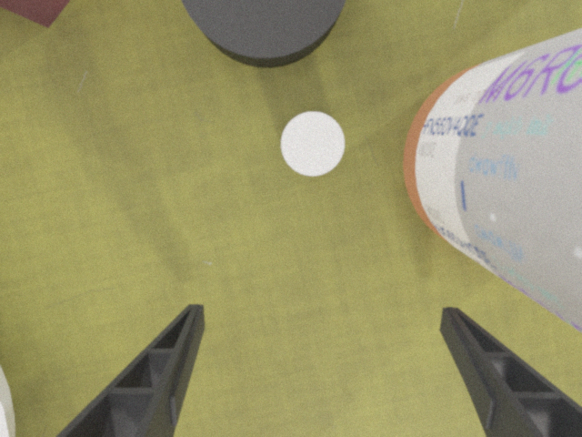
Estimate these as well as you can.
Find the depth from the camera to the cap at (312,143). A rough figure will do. Roughly 0.14m.
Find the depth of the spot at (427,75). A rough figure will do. Roughly 0.15m.
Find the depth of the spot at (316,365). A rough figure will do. Roughly 0.17m.
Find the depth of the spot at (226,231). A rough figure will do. Roughly 0.16m.
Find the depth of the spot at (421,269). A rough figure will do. Roughly 0.16m.
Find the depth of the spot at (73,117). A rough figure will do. Roughly 0.15m.
